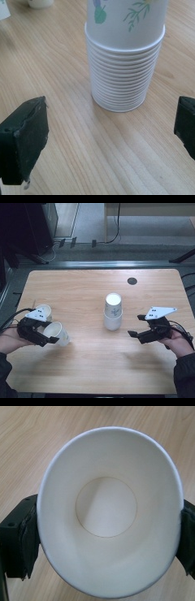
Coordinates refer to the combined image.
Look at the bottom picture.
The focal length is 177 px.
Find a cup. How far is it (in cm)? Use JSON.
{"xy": [106, 503], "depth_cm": 12.6}
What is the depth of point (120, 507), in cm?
12.4
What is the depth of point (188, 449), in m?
0.24
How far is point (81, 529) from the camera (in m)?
0.12
